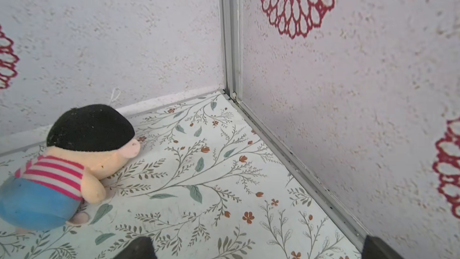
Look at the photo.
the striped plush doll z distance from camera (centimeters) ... 30.4
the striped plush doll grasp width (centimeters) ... 9.4
